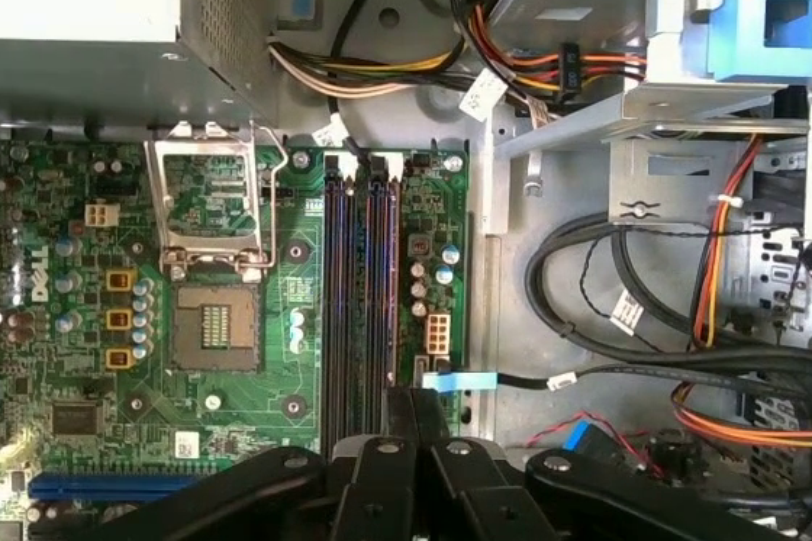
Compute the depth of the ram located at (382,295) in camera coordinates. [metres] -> 0.267 metres.
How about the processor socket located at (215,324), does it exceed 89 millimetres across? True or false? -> False.
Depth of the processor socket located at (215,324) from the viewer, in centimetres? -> 27.1 centimetres.
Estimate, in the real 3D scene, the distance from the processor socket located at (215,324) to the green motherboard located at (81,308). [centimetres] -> 6.4 centimetres.
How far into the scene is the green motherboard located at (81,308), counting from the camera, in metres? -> 0.270 metres.
